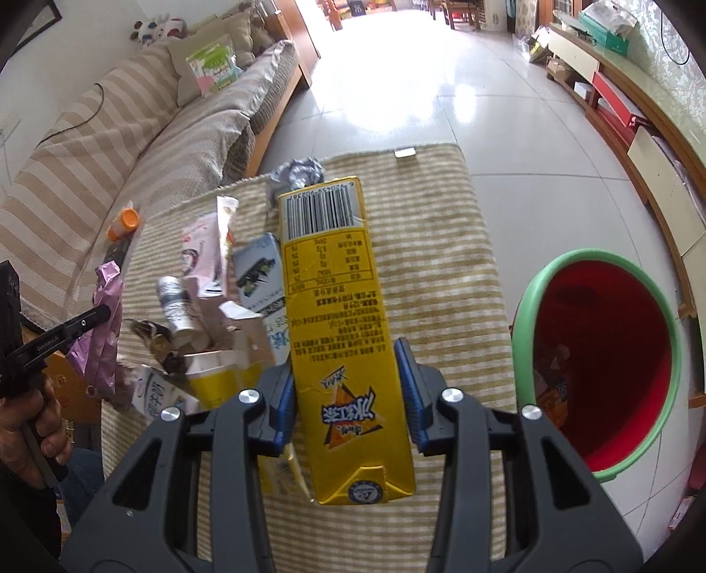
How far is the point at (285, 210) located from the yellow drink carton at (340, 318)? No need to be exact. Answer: 5 cm.
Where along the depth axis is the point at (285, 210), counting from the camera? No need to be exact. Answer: 11 cm.
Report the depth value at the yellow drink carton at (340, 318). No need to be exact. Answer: 9 cm.
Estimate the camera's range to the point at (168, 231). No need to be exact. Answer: 37 cm.
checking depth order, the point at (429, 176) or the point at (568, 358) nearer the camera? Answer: The point at (429, 176).
